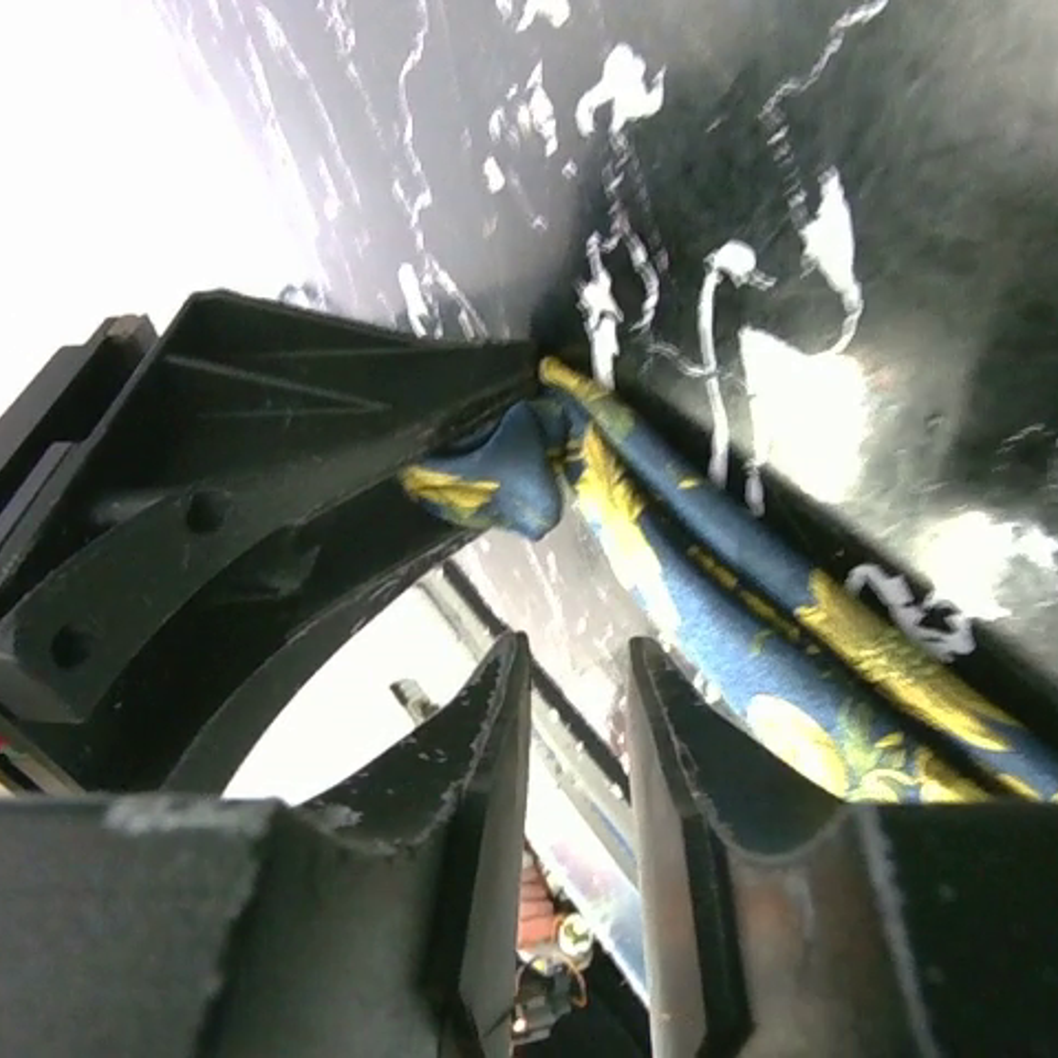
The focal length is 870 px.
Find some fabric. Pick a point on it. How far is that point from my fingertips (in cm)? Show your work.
Where the fingertips would meet: pixel (578, 651), depth ≈ 14.9 cm
Fabric: pixel (823, 677), depth ≈ 14.7 cm
Forward = object depth - fingertip depth = 14.7 - 14.9 = -0.2 cm
Right of the fingertips ≈ 4.2 cm
Down from the fingertips ≈ 0.4 cm
Total distance = √(forward² + right² + down²) = √((-0.2)² + 4.2² + 0.4²) = 4.2 cm
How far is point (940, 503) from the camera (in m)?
0.115
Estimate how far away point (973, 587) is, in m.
0.119
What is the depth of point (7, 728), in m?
0.145
